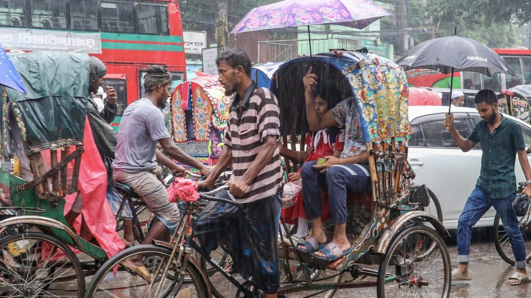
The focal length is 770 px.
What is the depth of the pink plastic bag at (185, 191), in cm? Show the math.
Edge pixels: (167, 195), (199, 195)
Real span ≈ 18.7 cm
Span in pixels = 199 - 167 = 32 px
Depth = focal length × real span / span in pixels = 770 × 18.7 / 32 = 450.0 cm
